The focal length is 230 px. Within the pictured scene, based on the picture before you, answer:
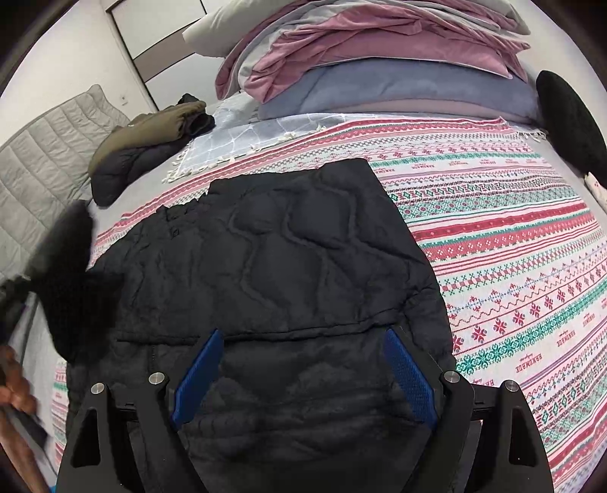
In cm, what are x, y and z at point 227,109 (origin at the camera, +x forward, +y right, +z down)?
(75.2, -30.5, -62.4)

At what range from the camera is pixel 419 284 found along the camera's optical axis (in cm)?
18.4

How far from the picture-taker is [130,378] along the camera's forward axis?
203mm

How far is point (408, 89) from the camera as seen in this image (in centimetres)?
36.5

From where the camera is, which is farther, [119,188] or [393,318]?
[119,188]

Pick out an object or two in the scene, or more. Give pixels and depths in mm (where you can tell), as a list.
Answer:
- black cushion [572, 121]
- patterned bedspread [512, 247]
- grey quilted mat [46, 162]
- black quilted jacket [296, 258]: 223 mm

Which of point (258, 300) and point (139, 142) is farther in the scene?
point (139, 142)

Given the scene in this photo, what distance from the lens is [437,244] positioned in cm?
22.8

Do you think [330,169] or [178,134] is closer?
[330,169]

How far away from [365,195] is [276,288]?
13.8cm

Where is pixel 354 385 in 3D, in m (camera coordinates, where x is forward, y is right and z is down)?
(0.162, 0.039, 0.092)

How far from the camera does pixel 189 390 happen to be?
0.070 metres

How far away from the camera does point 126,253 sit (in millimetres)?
324

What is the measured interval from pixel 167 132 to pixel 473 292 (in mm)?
878

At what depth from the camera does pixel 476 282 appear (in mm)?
191

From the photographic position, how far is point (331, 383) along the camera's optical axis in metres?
0.165

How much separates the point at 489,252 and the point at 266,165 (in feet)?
1.273

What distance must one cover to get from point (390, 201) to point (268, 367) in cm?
20.4
